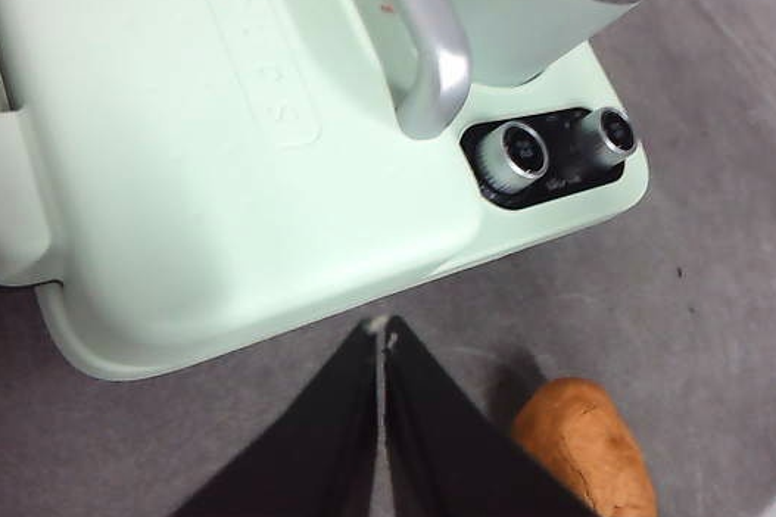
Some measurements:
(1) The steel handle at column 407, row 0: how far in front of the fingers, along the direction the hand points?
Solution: about 166 millimetres
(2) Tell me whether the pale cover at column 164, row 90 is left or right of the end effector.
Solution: left
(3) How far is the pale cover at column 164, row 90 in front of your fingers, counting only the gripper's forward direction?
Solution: about 122 millimetres
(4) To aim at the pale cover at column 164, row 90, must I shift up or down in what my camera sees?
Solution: up
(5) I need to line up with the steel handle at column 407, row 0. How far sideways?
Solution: right by 9 millimetres
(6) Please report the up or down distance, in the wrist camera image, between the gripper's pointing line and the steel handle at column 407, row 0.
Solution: up by 45 millimetres
